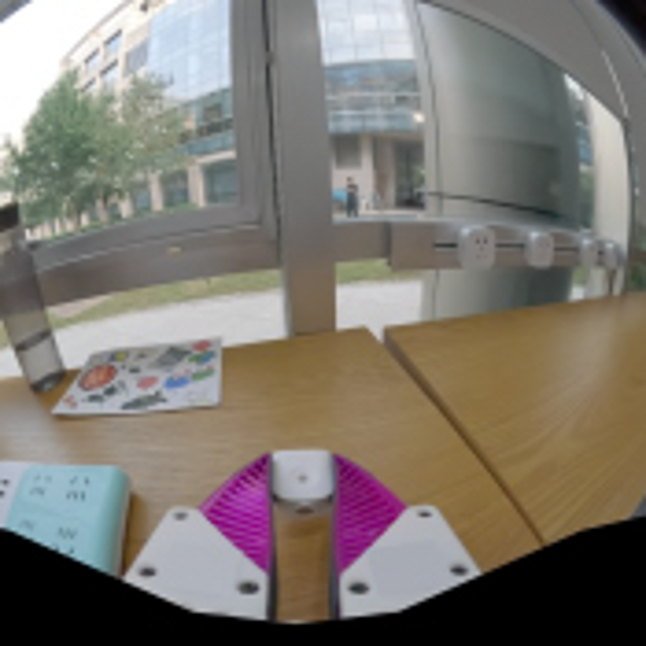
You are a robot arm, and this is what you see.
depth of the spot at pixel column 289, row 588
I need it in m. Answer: 0.140
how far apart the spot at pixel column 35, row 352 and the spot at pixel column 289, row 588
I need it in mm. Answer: 402
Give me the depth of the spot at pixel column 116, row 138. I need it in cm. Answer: 35.5
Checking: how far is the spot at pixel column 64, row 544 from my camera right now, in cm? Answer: 11.0
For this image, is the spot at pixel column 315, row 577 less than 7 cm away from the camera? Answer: no
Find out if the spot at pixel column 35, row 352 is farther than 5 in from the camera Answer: yes
